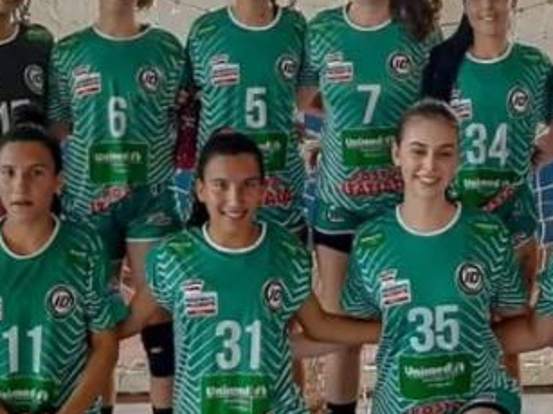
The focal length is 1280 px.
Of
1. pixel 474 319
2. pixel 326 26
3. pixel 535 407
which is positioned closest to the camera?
pixel 474 319

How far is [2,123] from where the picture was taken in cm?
322

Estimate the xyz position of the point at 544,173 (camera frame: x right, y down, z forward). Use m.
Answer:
(1.34, -0.17, 6.30)

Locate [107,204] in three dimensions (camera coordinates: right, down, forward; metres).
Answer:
(-0.41, -0.01, 3.20)

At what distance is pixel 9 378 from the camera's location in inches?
109

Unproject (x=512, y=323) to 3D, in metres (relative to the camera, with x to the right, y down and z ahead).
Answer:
(0.51, 0.25, 2.74)

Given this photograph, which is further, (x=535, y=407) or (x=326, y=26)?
(x=535, y=407)

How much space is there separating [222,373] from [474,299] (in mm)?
552

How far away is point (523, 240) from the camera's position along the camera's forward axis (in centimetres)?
318

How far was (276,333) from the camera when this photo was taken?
2.71m

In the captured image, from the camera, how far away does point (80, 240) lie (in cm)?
282

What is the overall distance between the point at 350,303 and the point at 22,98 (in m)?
1.01

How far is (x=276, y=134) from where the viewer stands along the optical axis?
3174mm

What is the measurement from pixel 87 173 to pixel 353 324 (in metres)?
0.84

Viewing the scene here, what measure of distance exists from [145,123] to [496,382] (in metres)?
1.09

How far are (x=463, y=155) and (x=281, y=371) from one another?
29.5 inches

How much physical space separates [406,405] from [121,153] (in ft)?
3.21

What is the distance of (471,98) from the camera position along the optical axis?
121 inches

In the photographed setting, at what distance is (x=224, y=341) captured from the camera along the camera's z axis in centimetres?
270

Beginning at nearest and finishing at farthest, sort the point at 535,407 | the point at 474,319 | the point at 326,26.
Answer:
the point at 474,319, the point at 326,26, the point at 535,407

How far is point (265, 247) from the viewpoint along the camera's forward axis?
2.74 meters

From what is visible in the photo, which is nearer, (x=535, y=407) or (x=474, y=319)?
(x=474, y=319)
